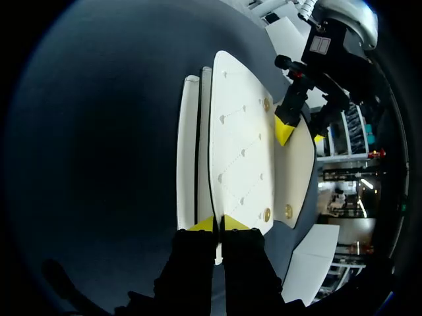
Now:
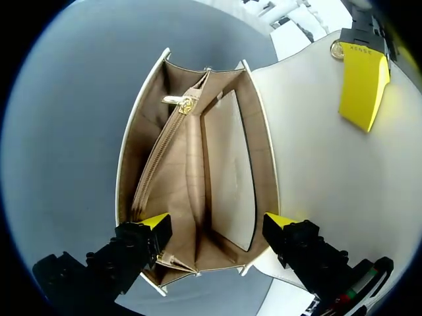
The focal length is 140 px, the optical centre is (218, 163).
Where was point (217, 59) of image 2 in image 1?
[233, 44]
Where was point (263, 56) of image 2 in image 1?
[264, 47]
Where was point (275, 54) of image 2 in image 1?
[272, 46]
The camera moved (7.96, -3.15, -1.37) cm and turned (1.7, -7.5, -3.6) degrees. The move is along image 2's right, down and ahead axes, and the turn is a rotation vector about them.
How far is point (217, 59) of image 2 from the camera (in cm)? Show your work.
Match in image 1: (233, 44)
Lens distortion: too large to triangulate
Estimated depth ≈ 23.4 cm
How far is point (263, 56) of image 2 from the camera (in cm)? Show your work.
Match in image 1: (264, 47)
Lens distortion: too large to triangulate
Estimated depth ≈ 32.7 cm
